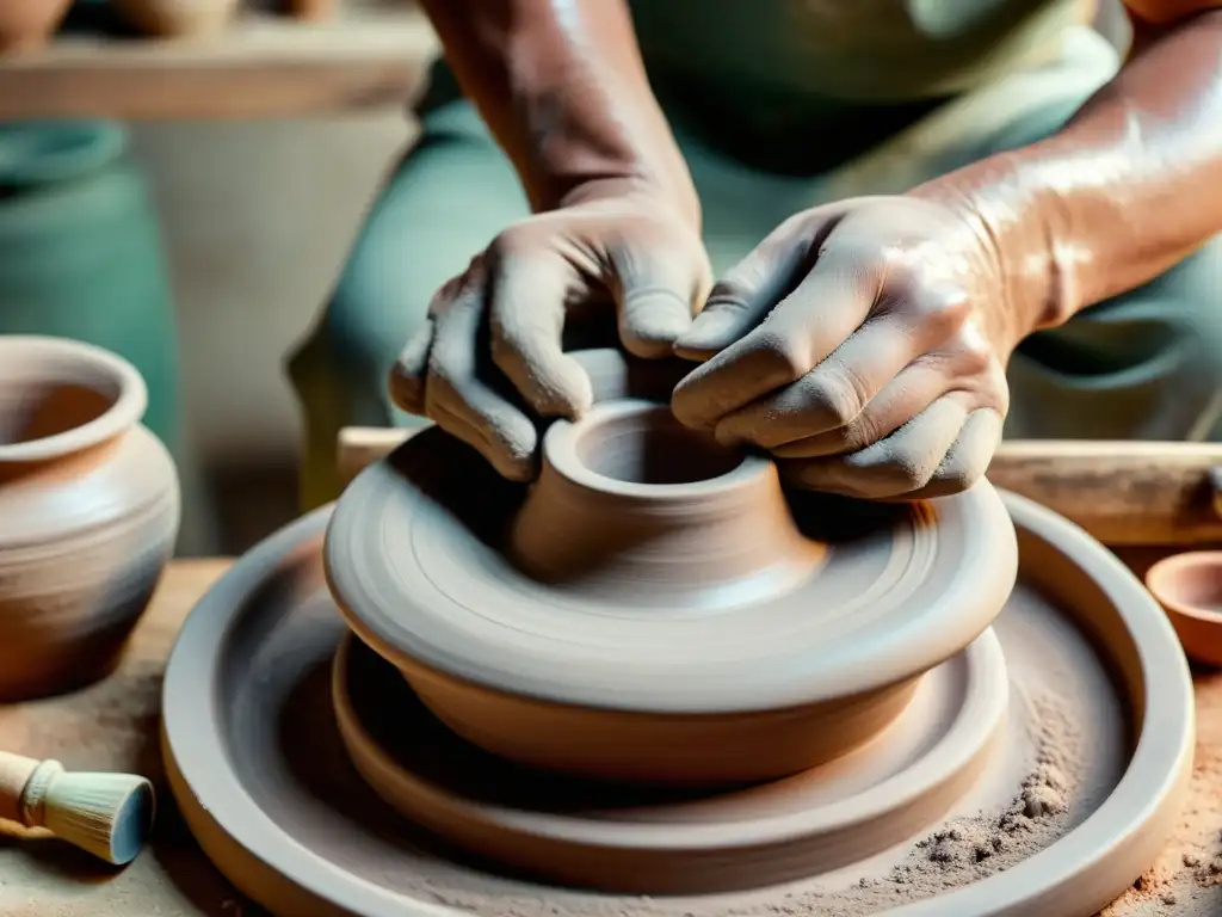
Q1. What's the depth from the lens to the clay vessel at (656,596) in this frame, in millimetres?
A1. I'd estimate 741 mm.

